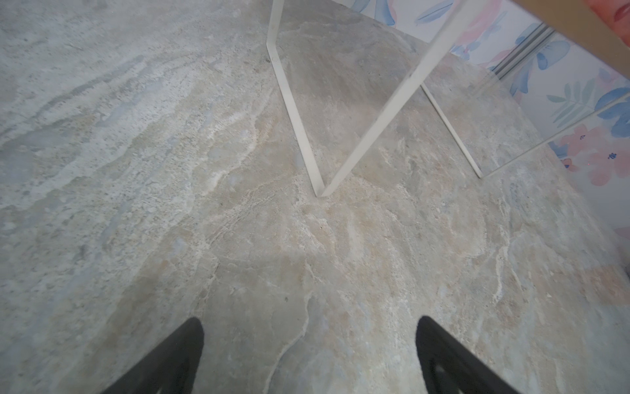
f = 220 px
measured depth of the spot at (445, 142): 34.7 centimetres
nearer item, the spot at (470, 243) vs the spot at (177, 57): the spot at (177, 57)
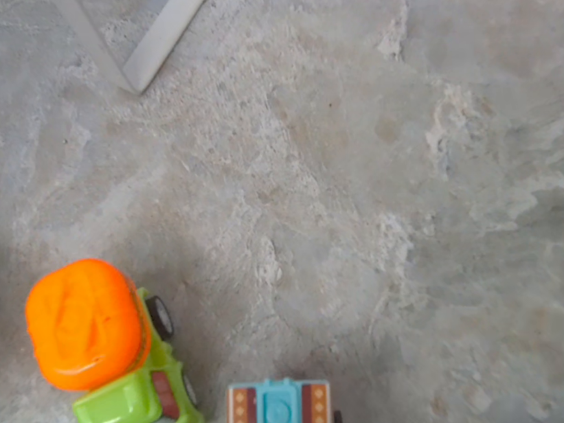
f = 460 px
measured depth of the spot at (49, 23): 18.9 centimetres
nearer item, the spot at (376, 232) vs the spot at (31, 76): the spot at (376, 232)
